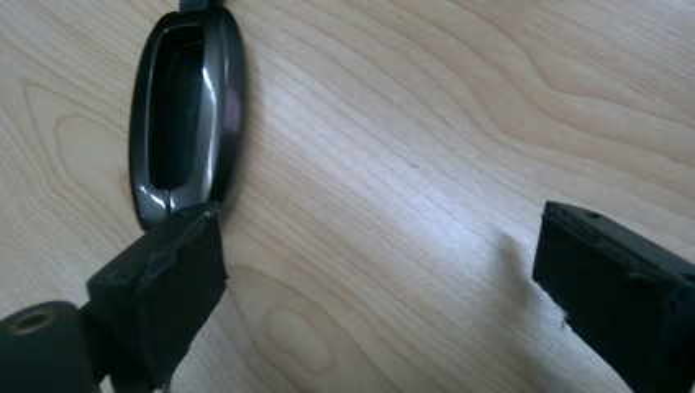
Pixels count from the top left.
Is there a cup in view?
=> No, there is no cup in view.
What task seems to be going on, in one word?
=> Grasping
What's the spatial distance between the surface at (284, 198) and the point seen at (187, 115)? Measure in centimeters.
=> 4.4 cm
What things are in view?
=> A glossy black oval object with a recessed middle and two dark gripper fingers are in view over a light wood-grain surface.
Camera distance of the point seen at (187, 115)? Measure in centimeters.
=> 12.4 cm
